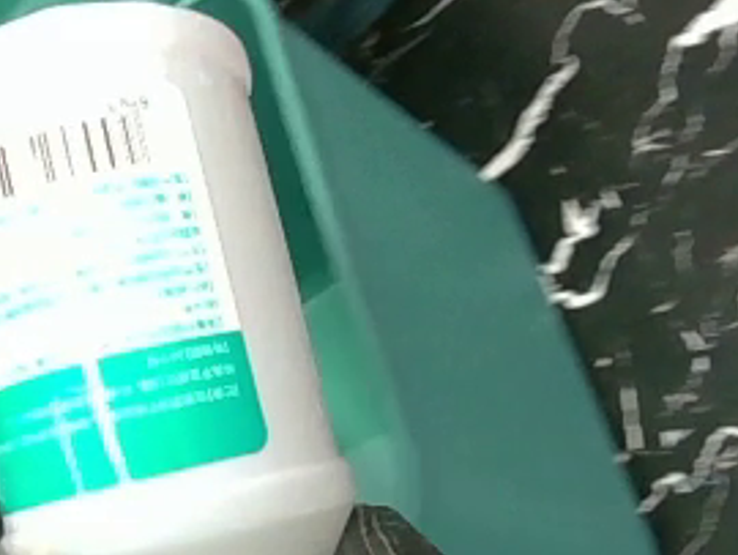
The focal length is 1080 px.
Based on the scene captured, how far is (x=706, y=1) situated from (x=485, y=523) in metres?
0.183

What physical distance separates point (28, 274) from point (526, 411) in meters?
0.163

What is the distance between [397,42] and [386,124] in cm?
12.7

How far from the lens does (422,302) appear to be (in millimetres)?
240

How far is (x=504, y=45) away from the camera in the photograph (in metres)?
0.364

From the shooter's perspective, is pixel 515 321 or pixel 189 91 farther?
pixel 515 321

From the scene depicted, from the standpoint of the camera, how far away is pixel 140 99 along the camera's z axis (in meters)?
0.124

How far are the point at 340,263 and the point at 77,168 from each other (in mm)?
99

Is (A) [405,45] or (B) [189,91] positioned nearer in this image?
(B) [189,91]

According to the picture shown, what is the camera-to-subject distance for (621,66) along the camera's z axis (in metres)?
0.335

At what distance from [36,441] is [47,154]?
0.032 m

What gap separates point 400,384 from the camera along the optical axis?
20.9cm

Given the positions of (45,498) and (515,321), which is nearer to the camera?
(45,498)

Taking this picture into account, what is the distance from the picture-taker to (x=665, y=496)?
285 millimetres

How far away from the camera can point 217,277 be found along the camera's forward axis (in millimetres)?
123

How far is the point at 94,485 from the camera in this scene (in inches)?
4.47

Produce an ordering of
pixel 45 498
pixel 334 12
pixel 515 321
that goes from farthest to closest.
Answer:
pixel 334 12 → pixel 515 321 → pixel 45 498

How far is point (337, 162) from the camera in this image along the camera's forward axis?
0.769ft

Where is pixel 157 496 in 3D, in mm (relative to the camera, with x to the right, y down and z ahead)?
(-23, 24, 114)

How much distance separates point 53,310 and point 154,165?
2.0 centimetres

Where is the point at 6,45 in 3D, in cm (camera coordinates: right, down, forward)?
(-4.2, -2.7, 12.2)

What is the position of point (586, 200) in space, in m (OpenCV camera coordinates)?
(0.062, -0.021, 0.328)

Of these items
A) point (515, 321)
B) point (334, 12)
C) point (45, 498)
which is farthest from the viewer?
point (334, 12)
